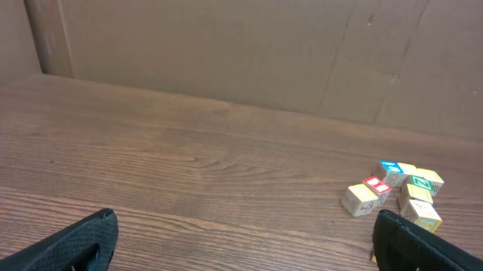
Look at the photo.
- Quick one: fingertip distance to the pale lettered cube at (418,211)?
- It's 326 mm.
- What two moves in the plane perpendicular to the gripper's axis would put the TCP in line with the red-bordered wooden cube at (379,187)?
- You'd move 196 mm to the right and 147 mm down.
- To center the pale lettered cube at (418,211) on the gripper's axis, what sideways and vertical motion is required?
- Aligning the claw with the pale lettered cube at (418,211) in the end effector's frame takes 230 mm to the right and 156 mm down.
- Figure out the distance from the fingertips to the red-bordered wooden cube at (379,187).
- Distance is 322 mm.
